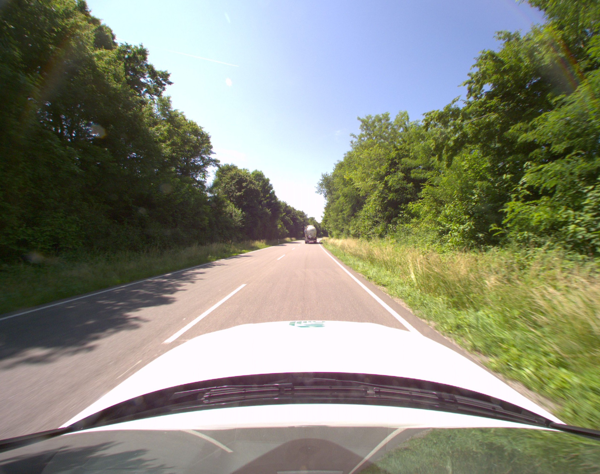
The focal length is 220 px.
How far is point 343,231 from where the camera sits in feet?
133

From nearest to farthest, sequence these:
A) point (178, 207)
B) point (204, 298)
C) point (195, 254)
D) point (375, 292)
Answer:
point (204, 298)
point (375, 292)
point (195, 254)
point (178, 207)

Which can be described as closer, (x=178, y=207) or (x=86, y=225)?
(x=86, y=225)

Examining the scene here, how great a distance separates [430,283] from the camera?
5.91m

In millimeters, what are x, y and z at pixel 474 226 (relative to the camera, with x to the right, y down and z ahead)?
(5926, -312, 7808)

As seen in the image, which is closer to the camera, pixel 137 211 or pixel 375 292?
pixel 375 292

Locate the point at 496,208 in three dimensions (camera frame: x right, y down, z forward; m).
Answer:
(6.82, -0.94, 7.96)

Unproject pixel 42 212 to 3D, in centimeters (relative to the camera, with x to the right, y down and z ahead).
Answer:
(-1128, -98, 966)

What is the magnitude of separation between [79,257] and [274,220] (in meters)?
44.4

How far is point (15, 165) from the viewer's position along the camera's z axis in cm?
914

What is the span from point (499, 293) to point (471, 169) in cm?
808

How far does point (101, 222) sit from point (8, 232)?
3409 mm

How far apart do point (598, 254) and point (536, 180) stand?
2.33 metres

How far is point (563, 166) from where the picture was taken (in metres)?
5.49

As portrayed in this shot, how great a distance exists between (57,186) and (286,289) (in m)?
11.8

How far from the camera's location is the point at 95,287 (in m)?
6.88

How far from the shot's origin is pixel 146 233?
16.0 metres

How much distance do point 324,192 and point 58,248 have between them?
40.9 meters

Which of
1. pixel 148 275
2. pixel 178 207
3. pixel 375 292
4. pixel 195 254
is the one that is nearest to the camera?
pixel 375 292

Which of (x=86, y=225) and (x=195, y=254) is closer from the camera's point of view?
(x=86, y=225)

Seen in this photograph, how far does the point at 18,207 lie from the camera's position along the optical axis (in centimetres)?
876

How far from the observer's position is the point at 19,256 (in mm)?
8833

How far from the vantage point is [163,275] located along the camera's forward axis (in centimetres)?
901
